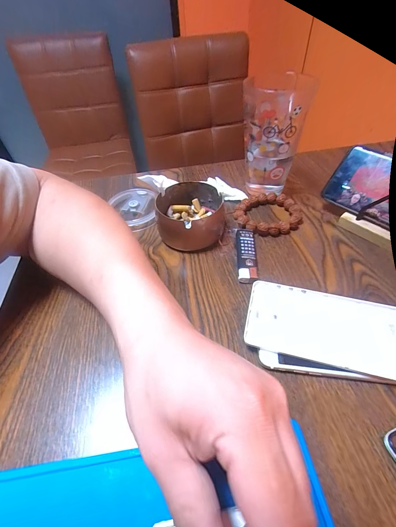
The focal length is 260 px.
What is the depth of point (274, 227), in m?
0.344
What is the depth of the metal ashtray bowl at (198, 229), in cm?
33.2
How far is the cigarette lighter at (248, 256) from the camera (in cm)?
30.6
